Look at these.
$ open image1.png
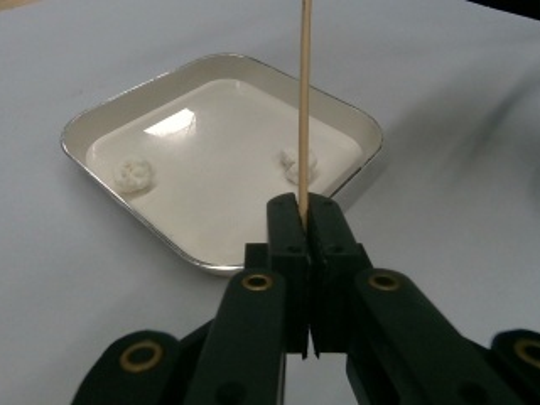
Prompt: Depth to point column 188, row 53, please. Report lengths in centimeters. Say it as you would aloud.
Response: thirty-one centimetres

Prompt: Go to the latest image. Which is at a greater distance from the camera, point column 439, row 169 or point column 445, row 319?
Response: point column 439, row 169

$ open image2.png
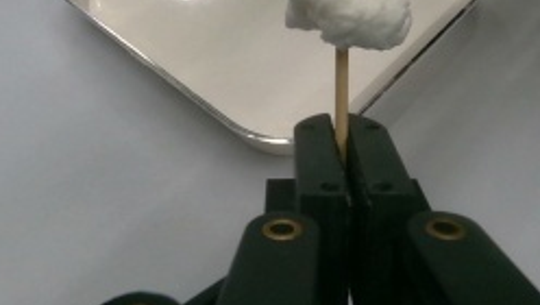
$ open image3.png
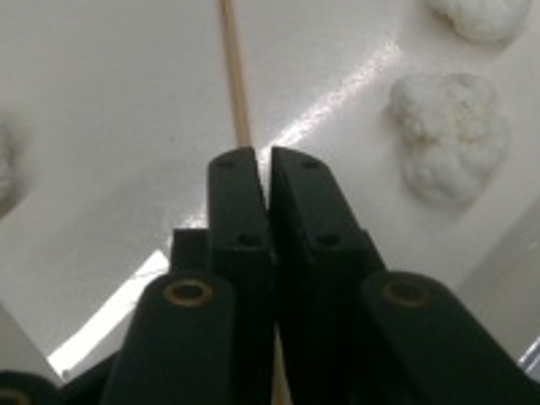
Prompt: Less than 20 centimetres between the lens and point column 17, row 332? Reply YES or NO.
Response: YES

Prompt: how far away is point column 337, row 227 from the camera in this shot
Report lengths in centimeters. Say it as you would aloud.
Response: eight centimetres

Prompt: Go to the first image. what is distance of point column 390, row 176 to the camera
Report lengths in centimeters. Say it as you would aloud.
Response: twenty-three centimetres

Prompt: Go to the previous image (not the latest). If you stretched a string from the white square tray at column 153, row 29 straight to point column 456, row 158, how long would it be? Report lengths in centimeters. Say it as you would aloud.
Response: thirteen centimetres

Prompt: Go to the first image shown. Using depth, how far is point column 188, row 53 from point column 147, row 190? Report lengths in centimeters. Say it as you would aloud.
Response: sixteen centimetres

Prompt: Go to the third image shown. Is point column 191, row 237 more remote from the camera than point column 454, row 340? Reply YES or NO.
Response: YES

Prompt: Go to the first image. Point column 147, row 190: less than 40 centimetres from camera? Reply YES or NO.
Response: YES

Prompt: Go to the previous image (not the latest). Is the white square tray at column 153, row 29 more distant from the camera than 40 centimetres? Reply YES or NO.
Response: NO

